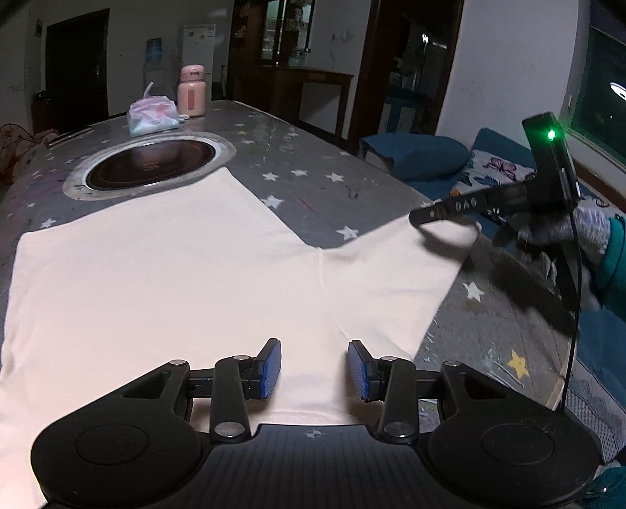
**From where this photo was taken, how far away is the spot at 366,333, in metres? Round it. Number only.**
0.19

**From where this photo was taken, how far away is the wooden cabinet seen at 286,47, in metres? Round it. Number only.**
2.60

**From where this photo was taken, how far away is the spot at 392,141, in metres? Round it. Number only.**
1.19

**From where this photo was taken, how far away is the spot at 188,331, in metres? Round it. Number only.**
0.17

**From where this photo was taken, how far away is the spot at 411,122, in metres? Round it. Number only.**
2.98

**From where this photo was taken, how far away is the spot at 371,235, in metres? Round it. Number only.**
0.27

